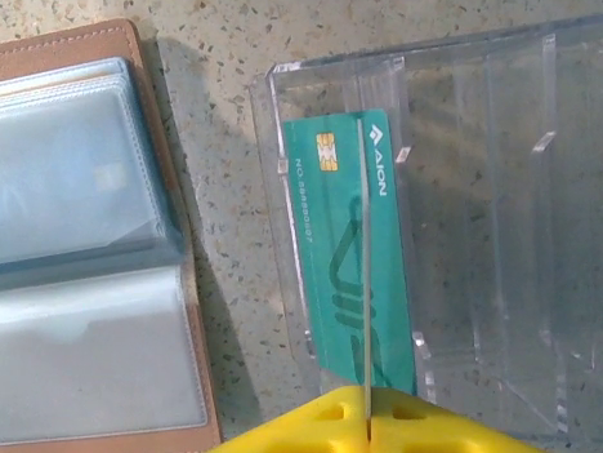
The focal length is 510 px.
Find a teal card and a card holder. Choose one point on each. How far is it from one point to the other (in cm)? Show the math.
Teal card: pixel (322, 143), depth: about 14.4 cm
Card holder: pixel (79, 362), depth: about 18.5 cm
Offset in the image plane: about 11.9 cm
Depth offset = 18.5 - 14.4 = 4.1 cm
Straight-line distance = sqrt(offset in the image plane^2 + depth offset^2) = sqrt(11.9^2 + 4.1^2) = 12.6 cm
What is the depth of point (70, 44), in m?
0.17
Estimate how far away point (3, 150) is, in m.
0.17
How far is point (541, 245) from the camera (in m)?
0.18
